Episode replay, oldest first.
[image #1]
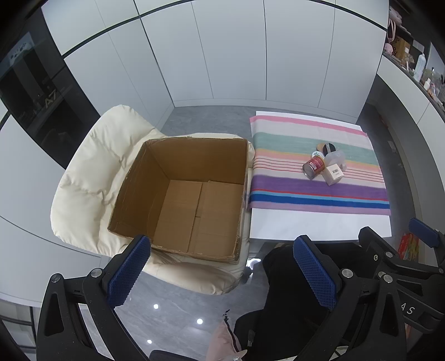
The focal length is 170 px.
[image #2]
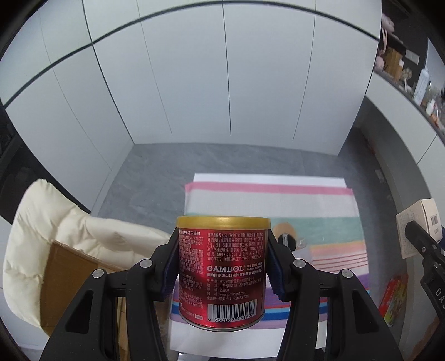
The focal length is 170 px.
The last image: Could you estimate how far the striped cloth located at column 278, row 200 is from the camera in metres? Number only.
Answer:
0.492
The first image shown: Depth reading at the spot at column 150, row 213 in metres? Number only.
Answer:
0.526
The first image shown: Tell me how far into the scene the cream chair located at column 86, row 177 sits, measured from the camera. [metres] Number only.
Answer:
0.411
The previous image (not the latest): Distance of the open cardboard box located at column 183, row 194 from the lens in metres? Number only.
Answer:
0.594
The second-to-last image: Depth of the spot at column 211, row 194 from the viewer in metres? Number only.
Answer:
0.578
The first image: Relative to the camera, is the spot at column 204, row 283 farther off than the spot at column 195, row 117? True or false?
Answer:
False
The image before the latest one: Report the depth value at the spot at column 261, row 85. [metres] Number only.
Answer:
1.172
